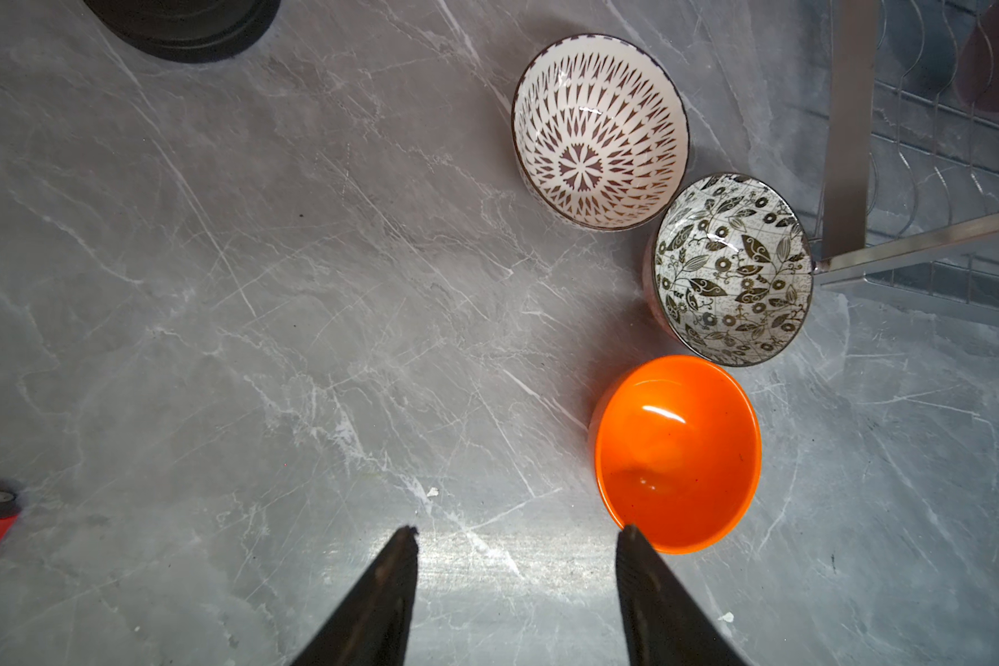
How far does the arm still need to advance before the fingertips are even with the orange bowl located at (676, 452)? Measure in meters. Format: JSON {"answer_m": 0.141}
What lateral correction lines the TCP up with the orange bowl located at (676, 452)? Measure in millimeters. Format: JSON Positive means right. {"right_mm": 111}
